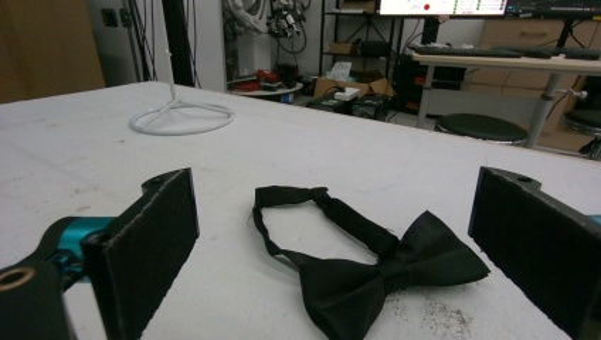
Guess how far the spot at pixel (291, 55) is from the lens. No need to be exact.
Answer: About 12 ft from the camera.
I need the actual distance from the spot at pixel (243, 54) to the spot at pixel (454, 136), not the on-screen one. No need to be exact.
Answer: Around 10 ft.
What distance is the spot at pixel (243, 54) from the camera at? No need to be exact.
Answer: The camera is 10 ft from the spot at pixel (243, 54).
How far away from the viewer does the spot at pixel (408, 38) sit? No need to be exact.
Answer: Estimated at 9 ft.
